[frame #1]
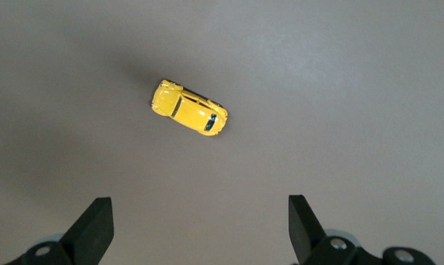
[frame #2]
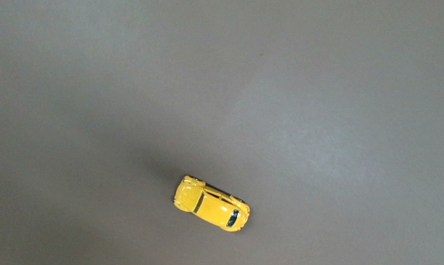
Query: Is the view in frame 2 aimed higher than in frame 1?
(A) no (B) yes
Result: (B) yes
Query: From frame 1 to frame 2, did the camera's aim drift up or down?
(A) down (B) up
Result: (B) up
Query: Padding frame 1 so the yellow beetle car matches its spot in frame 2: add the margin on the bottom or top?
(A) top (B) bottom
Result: (A) top
